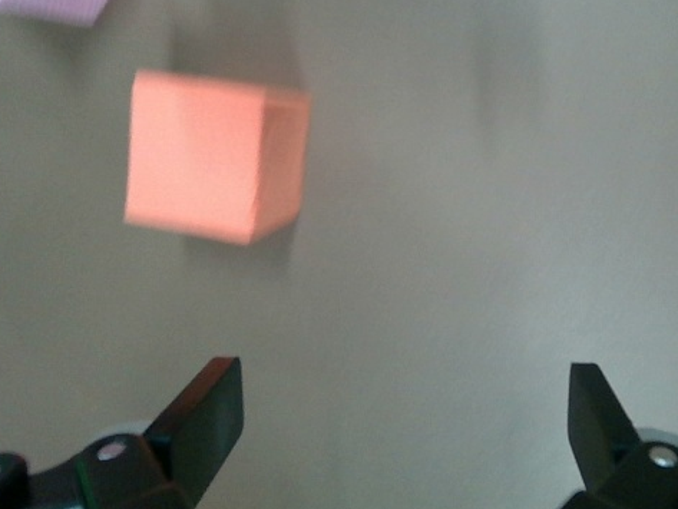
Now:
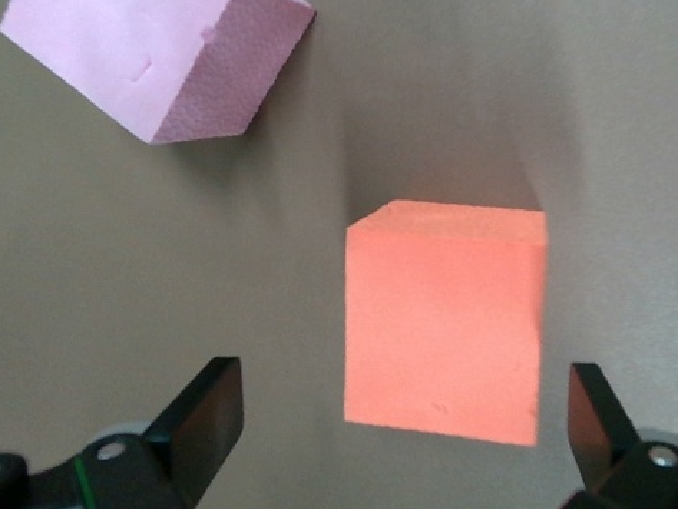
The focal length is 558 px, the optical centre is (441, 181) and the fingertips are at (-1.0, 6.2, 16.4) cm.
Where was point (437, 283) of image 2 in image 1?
[193, 122]
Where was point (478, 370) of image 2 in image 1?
[217, 184]
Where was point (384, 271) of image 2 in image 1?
[157, 112]
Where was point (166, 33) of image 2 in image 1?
out of view
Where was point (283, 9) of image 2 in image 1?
out of view
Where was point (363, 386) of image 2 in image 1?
[139, 193]
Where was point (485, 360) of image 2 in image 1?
[222, 177]
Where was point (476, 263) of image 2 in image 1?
[220, 109]
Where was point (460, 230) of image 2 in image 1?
[215, 87]
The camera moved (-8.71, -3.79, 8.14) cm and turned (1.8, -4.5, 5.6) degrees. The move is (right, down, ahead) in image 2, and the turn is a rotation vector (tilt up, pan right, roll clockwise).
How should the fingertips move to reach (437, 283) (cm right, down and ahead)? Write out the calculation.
Same point in image 1: (193, 122)
Lens distortion: small
Corrected for the turn = (193, 122) rotated by (-1.8, 4.5, -5.6) degrees = (241, 163)
Parallax in x = 241 − 437 = -196 px
Pixels from centre = 241 − 441 = -200 px
Depth = (focal length × move right − pixels from centre × move ahead) ÷ parallax = (558 × (-8.71) − (-200) × 8.14) ÷ (-196) = (-4860.18 − (-1628)) ÷ (-196) = -3232.18 ÷ (-196) = 16.5 cm
Right of the camera = (x − centre x) × depth ÷ focal length = (437 − 441) × 16.5 ÷ 558 = -0.1 cm
Down from the camera = (y − centre y) × depth ÷ focal length = (283 − 181) × 16.5 ÷ 558 = 3.0 cm
Offset = (right, down, depth) − fingertips = (-0.1, 3.0, 16.5) − (-1.0, 6.2, 16.4) = (0.9, -3.2, 0.1) cm
Between the fingers? no
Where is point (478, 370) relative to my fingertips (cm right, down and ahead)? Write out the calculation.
Same point in image 1: (217, 184)
Lens distortion: small
Corrected for the turn = (217, 184) rotated by (-1.8, 4.5, -5.6) degrees = (268, 220)
Parallax in x = 268 − 478 = -210 px
Pixels from centre = 268 − 441 = -173 px
Depth = (focal length × move right − pixels from centre × move ahead) ÷ parallax = (558 × (-8.71) − (-173) × 8.14) ÷ (-210) = (-4860.18 − (-1408.22)) ÷ (-210) = -3451.96 ÷ (-210) = 16.4 cm
Right of the camera = (x − centre x) × depth ÷ focal length = (478 − 441) × 16.4 ÷ 558 = 1.1 cm
Down from the camera = (y − centre y) × depth ÷ focal length = (370 − 181) × 16.4 ÷ 558 = 5.6 cm
Offset = (right, down, depth) − fingertips = (1.1, 5.6, 16.4) − (-1.0, 6.2, 16.4) = (2.1, -0.6, 0.0) cm
Between the fingers? maybe
